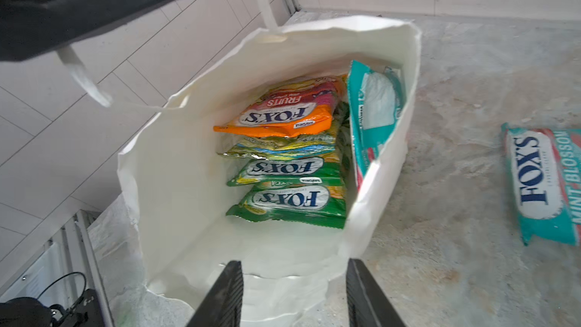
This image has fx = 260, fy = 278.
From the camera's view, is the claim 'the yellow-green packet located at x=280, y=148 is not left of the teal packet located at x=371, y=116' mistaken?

yes

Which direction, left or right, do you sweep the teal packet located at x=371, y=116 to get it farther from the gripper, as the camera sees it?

right

